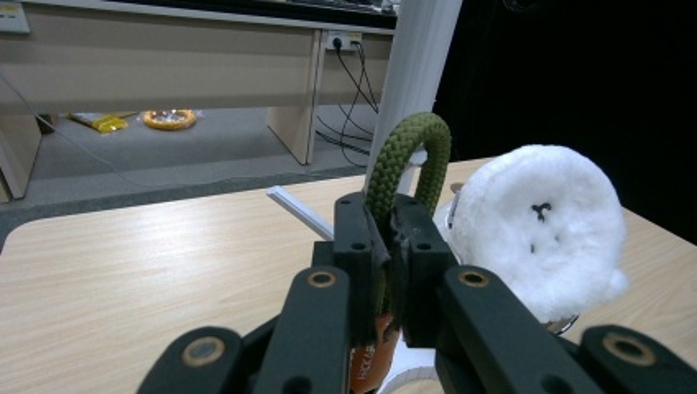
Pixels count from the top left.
- How much farther from the viewer is the spot at column 5, row 232 than the spot at column 512, row 276, in cm? Tell me briefly.
- by 87.8cm
- Are the camera and the spot at column 650, row 225 less than 110cm apart? Yes or no?
- Yes
- If I'm looking through this camera, how far away is the spot at column 489, row 41, in cm? Tell me briefly.
- 127.4cm or so.
- Report the depth value at the spot at column 636, row 235. Use cm. Tell me briefly.
- 51.2cm or so.
